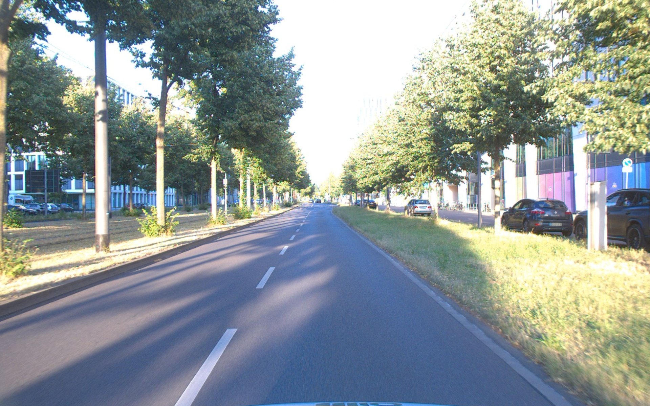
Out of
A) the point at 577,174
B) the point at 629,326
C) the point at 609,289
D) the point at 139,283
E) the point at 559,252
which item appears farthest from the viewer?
the point at 577,174

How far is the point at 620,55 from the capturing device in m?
9.76

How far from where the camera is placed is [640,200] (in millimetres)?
14426

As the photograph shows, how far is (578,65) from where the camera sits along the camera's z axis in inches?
424

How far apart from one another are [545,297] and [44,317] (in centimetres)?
674

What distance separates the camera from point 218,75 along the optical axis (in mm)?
28398

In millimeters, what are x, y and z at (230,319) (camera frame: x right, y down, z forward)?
(-1261, 1449, 6910)

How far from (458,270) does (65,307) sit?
22.4ft

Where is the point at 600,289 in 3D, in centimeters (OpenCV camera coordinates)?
(414, 131, 838)

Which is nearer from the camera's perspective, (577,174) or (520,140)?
(520,140)

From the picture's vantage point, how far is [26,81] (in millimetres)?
29270

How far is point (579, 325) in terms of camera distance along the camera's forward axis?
19.9 ft

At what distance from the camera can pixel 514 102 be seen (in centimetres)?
1779

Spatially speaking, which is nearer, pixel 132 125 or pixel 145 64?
pixel 145 64

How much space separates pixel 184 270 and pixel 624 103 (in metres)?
9.12

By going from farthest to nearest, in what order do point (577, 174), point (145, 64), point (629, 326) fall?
point (577, 174) → point (145, 64) → point (629, 326)

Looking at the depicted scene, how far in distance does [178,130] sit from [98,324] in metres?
54.6

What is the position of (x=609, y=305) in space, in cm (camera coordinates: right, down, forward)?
(363, 130, 710)

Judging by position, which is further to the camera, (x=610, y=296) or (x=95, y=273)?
(x=95, y=273)

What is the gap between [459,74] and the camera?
1843 cm

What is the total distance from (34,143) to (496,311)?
101 ft

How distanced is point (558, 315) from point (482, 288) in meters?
2.08

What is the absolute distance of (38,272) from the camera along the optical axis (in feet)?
33.3
